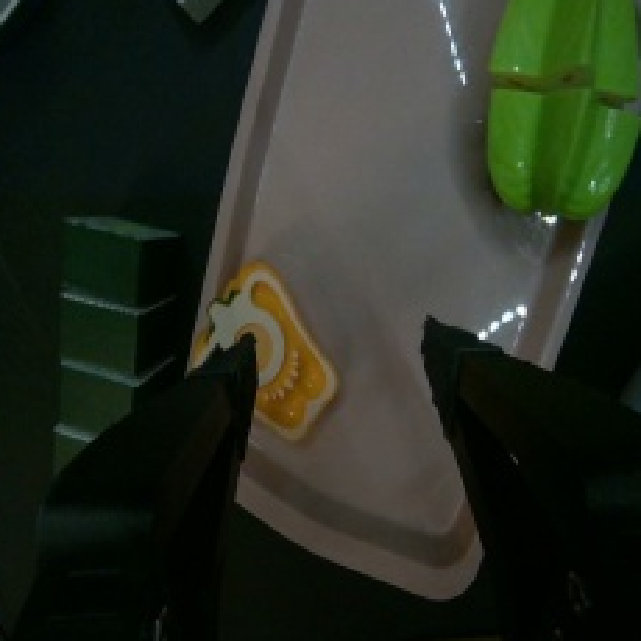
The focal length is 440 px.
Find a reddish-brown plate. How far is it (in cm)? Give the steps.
Pixel: (383, 193)
Endpoints: (220, 207), (578, 293)
Size in the image = √((578 - 220)² + (293 - 207)²) = 368 px
Real size ≈ 14.5 cm
Distance from the camera = focal length × real size / size in the image = 440 × 14.5 / 368 = 17.3 cm
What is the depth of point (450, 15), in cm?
17.3
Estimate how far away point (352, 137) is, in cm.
18.2
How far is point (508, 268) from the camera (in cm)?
17.7
